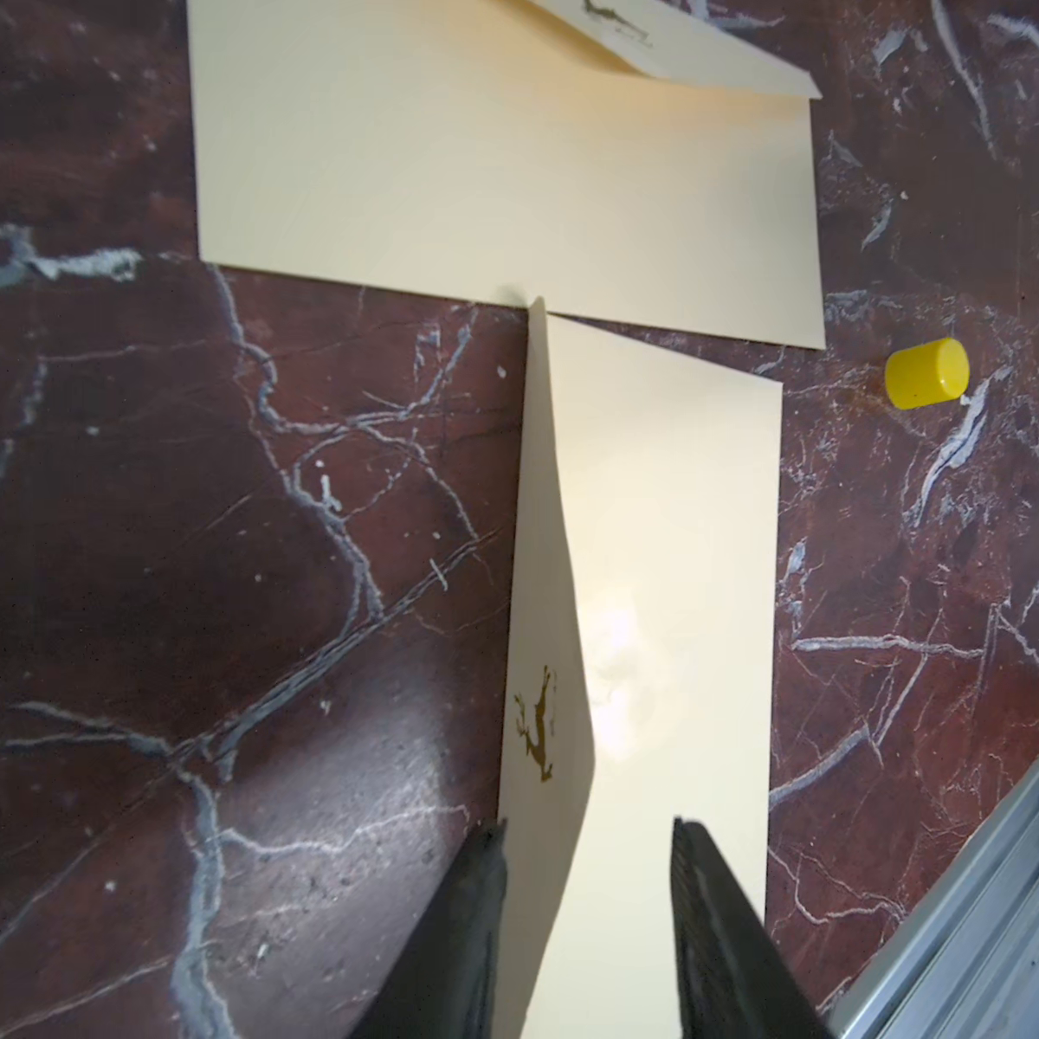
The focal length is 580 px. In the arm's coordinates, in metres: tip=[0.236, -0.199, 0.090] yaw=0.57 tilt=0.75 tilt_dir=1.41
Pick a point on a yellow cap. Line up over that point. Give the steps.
Yellow cap: pixel (926, 372)
Going straight down, the gripper lands at: (439, 729)
Gap right in the image ≈ 0.206 m
Gap up in the image ≈ 0.120 m
Image right, in the arm's axes = (cos(yaw), sin(yaw)) = (cos(0.57), sin(0.57)) = (0.842, 0.540)
Image up, in the arm's axes = (-sin(yaw), cos(yaw)) = (-0.540, 0.842)
Move = gap right × image right + gap up × image up = 0.206 × (0.842, 0.540) + 0.120 × (-0.540, 0.842) = (0.109, 0.212) m
Target = tip + move = (0.236, -0.199) + (0.109, 0.212) = (0.345, 0.013) m
Length of the move = √(0.109² + 0.212²) = 0.238 m
Lined up before moving (within 0.02 m)? 0.238 ≥ 0.02, so no
